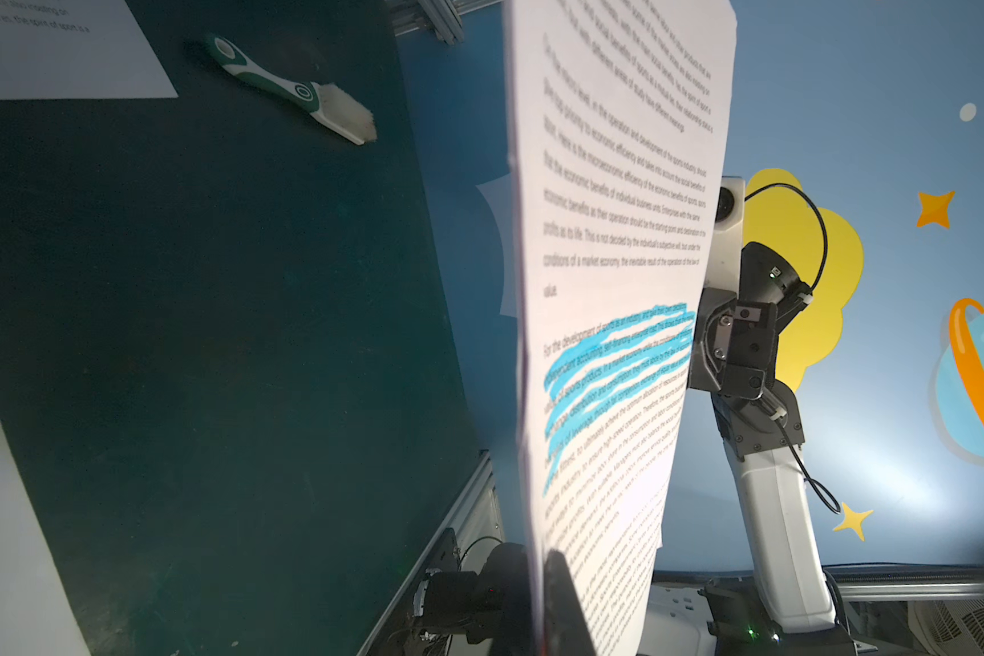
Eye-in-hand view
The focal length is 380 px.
> Which way is the green-white handle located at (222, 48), left or right of the gripper jaws?
Left.
> Which way is the small brush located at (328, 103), left or right of the gripper jaws?
Left.
> Quick check: fingertips to the green-white handle, along the approach axis, how far?
28.6cm.
> How far forward along the approach axis does the small brush sit relative to the gripper's fingertips?
37.6cm.
